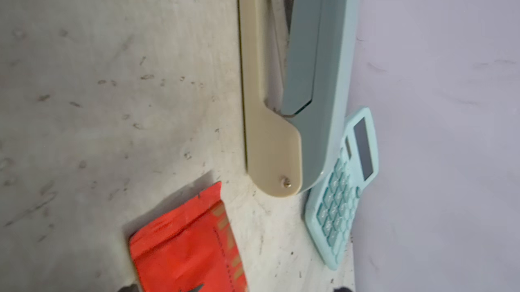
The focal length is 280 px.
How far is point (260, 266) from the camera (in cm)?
19.0
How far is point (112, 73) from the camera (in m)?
0.10
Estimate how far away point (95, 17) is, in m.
0.09
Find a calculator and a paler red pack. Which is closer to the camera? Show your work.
Calculator: pixel (331, 207), depth ≈ 27.6 cm
Paler red pack: pixel (183, 250), depth ≈ 11.4 cm
Depths: 11.4 < 27.6
Closer to the camera: paler red pack
